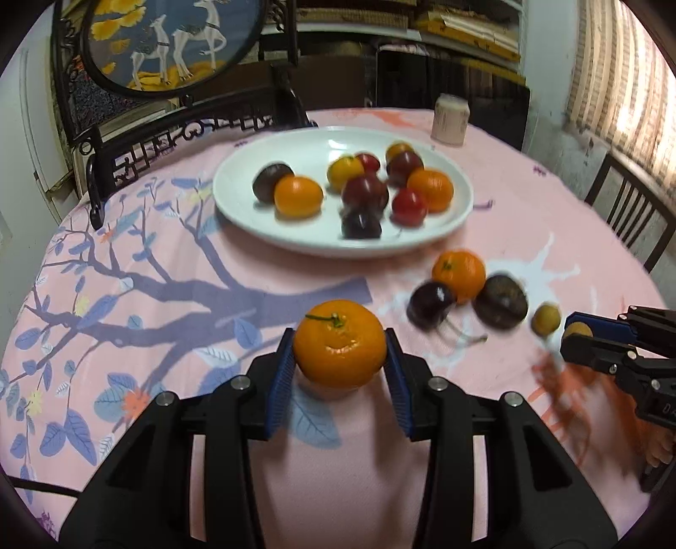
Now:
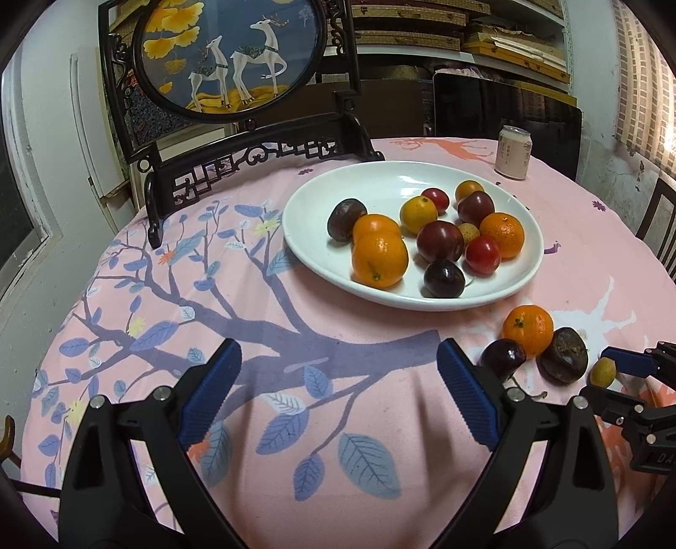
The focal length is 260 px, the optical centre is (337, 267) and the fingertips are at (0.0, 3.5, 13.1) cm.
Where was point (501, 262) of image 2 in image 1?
[429, 213]
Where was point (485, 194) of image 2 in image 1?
[414, 153]
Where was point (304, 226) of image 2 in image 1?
[234, 190]
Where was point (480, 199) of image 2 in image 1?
[409, 158]
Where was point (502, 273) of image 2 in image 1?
[431, 223]
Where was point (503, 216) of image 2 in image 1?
[431, 171]
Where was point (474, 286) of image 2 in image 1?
[401, 236]
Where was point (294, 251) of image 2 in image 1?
[223, 211]
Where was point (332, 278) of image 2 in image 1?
[258, 233]
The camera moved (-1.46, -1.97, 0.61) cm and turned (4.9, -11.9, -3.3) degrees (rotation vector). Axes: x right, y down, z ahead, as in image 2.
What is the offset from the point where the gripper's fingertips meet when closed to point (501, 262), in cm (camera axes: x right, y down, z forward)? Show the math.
Match in image 1: (429, 213)
Lens distortion: too large to triangulate
Depth by eye ≈ 20.1 cm
Right of the camera ≈ 14.8 cm
Down from the camera ≈ -0.5 cm
Offset = (right, down, depth) − fingertips = (14.8, -0.5, 20.1) − (0.0, 3.5, 13.1) = (14.8, -4.0, 7.0) cm
Would closing now pinch that exact spot? no
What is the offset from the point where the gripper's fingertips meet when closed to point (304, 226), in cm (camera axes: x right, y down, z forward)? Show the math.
Match in image 1: (234, 190)
Lens distortion: too large to triangulate
Depth by eye ≈ 24.4 cm
Right of the camera ≈ -3.1 cm
Down from the camera ≈ -4.0 cm
Offset = (right, down, depth) − fingertips = (-3.1, -4.0, 24.4) − (0.0, 3.5, 13.1) = (-3.1, -7.5, 11.3) cm
Would closing now pinch that exact spot? no
